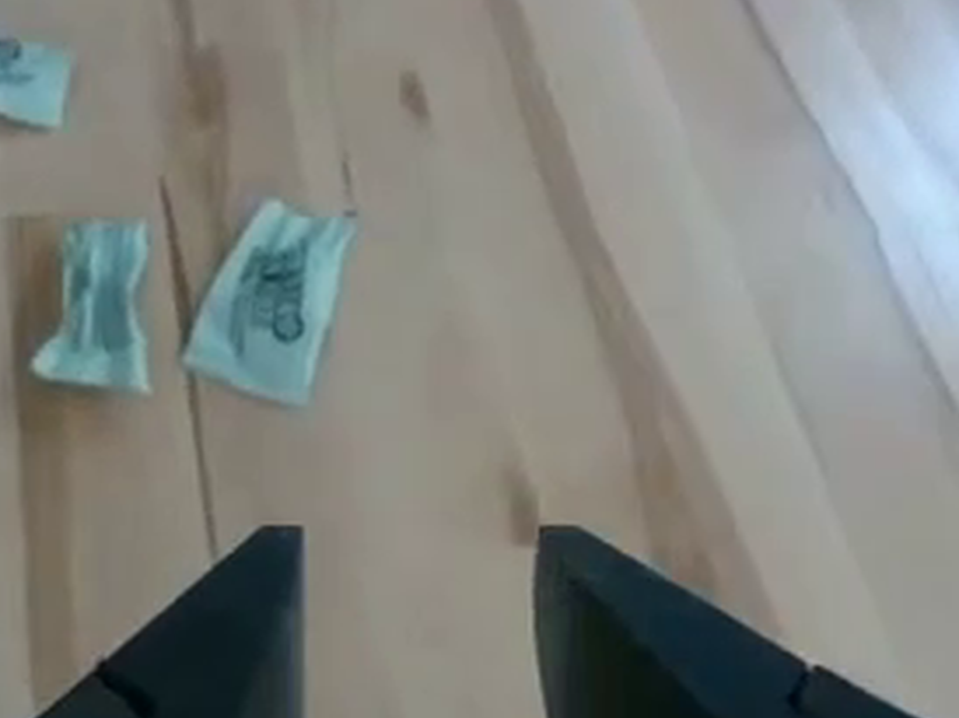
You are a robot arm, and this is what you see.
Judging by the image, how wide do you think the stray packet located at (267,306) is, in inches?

Close to 1.3 inches.

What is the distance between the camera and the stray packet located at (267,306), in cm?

It's about 30.8 centimeters away.

